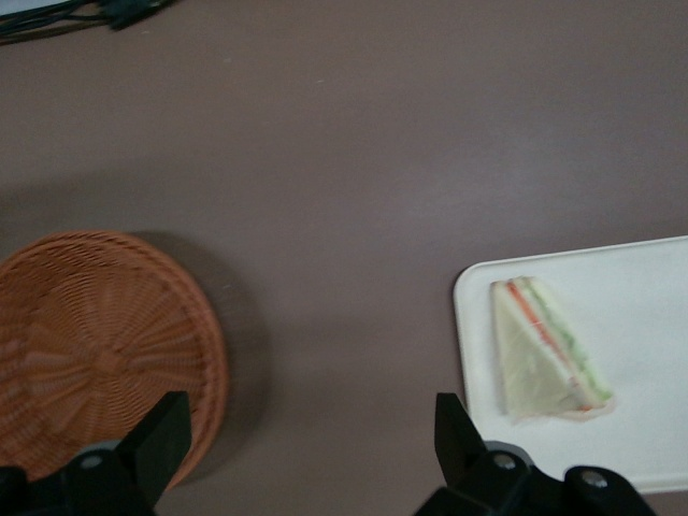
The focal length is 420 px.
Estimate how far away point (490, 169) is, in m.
0.45
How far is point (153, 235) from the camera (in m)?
0.47
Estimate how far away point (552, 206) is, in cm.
44.5
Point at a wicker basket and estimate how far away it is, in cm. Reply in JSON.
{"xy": [109, 327], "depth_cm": 46.6}
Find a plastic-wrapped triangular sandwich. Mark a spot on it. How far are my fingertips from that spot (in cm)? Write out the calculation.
Where the fingertips would meet: pixel (316, 397), depth ≈ 16.3 cm
Plastic-wrapped triangular sandwich: pixel (550, 376), depth ≈ 44.6 cm
Ahead = object depth − fingertip depth = 44.6 − 16.3 = 28.3 cm
Right of the fingertips ≈ 23.1 cm
Down from the fingertips ≈ 6.9 cm
Straight-line distance = √(ahead² + right² + down²) = √(28.3² + 23.1² + 6.9²) = 37.2 cm
